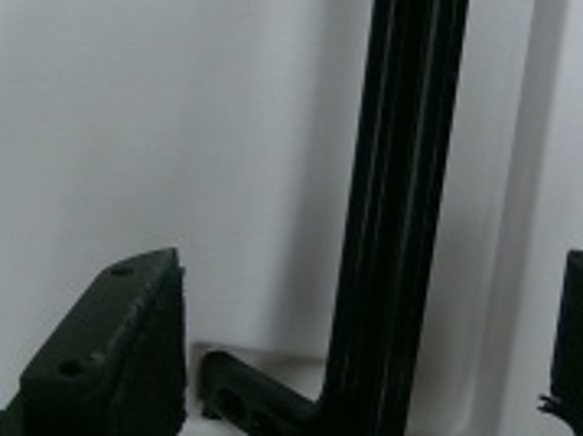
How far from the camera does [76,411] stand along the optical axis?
0.224ft

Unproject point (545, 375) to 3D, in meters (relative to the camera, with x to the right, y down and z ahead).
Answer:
(0.050, 0.031, 0.136)

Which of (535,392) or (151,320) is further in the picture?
(535,392)

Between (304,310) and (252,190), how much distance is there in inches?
0.99

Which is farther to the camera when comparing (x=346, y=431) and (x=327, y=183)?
(x=327, y=183)

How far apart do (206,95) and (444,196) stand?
4.9cm

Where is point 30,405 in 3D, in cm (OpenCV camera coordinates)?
(-2.6, 1.8, 6.9)

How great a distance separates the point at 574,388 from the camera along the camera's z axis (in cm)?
9.4

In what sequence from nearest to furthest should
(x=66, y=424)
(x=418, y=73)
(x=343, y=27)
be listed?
(x=66, y=424) < (x=418, y=73) < (x=343, y=27)

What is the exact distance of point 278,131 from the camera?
13.4cm

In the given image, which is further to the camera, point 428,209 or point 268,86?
point 268,86

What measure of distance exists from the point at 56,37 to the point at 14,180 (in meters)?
0.029

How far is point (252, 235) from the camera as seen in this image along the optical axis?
5.37 inches

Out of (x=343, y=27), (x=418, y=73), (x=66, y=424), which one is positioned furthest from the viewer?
(x=343, y=27)

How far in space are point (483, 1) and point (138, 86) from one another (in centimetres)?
6.7

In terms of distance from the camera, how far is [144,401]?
8.0 centimetres

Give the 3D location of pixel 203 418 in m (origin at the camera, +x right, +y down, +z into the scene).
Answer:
(-0.018, 0.040, 0.141)

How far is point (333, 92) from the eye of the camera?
5.20 inches

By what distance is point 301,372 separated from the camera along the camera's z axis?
0.137 metres

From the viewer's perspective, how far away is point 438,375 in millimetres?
138

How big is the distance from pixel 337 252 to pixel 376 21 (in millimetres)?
48

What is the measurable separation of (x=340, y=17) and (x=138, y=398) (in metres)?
0.082

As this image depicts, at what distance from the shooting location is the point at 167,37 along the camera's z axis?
135mm
